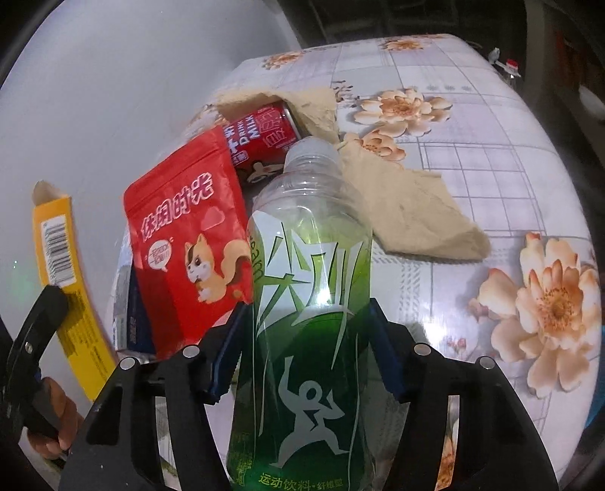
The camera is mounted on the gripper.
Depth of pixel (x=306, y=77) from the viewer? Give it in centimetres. Around 26.5cm
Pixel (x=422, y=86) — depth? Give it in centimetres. Around 18.3cm
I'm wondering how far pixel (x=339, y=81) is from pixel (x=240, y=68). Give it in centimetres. Around 31.7cm
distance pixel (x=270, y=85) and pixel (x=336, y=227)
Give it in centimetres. Around 32.0cm
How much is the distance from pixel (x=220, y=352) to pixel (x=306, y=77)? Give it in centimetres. Around 33.9cm
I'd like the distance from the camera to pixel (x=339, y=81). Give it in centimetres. Around 23.2cm
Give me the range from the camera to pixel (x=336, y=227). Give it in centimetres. Around 9.4cm
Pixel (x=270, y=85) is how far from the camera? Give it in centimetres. Around 29.1cm
